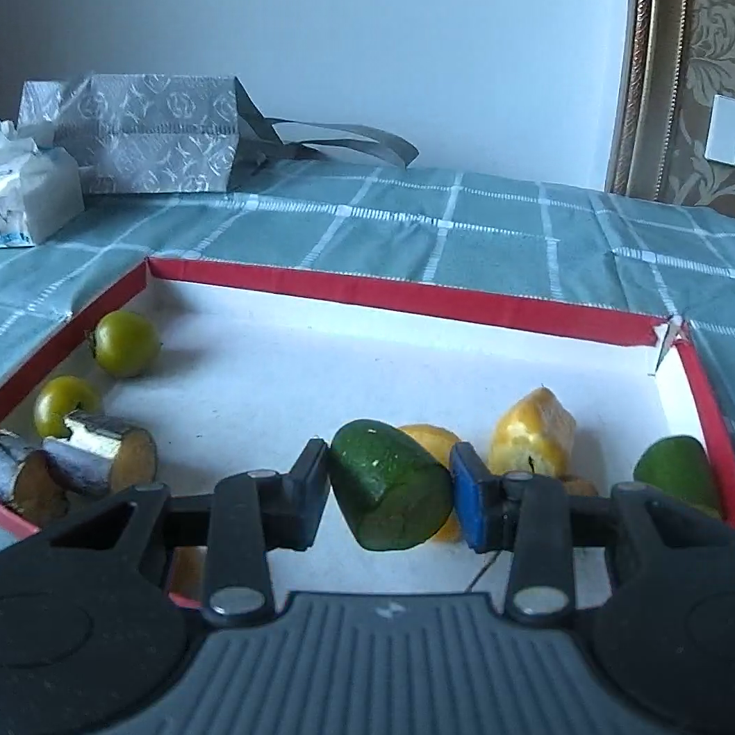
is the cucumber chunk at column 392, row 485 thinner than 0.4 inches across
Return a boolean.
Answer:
False
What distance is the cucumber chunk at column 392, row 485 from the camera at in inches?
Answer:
5
